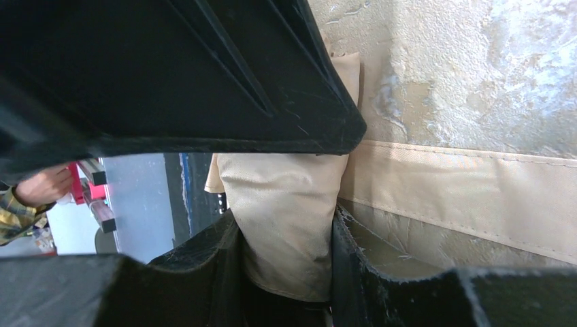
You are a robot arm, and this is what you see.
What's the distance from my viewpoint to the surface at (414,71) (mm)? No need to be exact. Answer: 107
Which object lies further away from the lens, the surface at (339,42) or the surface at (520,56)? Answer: surface at (339,42)
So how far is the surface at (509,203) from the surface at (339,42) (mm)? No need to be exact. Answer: 90
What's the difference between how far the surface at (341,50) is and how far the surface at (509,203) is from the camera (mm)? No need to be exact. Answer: 37
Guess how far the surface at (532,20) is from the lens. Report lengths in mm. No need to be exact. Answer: 80
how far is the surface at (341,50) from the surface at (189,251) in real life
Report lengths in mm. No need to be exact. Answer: 101
